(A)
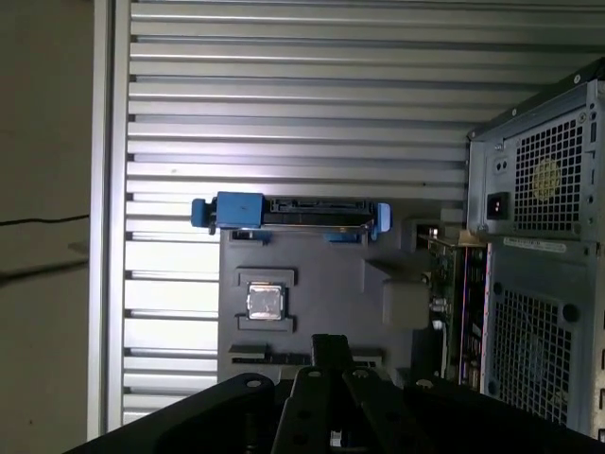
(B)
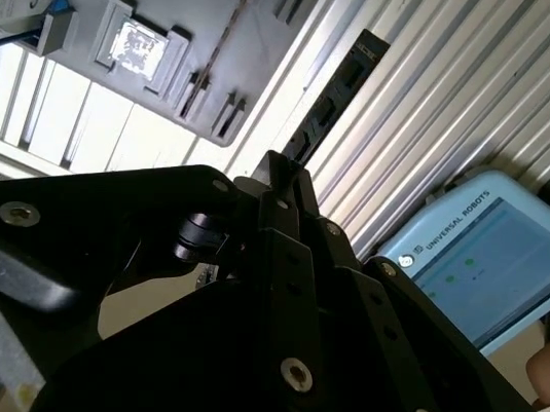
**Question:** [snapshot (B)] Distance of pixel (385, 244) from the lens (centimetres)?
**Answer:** Approx. 43.2 cm.

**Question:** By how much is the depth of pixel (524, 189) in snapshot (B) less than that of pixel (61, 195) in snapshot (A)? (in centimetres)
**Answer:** 82.6 cm.

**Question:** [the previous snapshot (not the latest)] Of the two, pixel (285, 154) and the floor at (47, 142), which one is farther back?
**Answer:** The floor at (47, 142).

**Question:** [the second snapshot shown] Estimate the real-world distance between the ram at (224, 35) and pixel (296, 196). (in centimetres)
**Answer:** Approx. 23.7 cm.

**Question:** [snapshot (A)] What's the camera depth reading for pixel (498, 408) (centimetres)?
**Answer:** Approx. 9.3 cm.

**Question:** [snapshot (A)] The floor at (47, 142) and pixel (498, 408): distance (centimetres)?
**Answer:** Approx. 146.3 cm.

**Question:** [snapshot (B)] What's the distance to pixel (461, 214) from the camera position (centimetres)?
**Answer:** Approx. 39.3 cm.

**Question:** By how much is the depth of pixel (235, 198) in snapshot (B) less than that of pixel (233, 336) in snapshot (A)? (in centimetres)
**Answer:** 26.0 cm.

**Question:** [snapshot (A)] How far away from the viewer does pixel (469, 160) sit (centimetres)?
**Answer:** Approx. 36.6 cm.

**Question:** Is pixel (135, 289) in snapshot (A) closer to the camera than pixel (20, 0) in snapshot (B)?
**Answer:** No.

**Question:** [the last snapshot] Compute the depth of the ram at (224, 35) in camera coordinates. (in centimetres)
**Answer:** Approx. 32.5 cm.

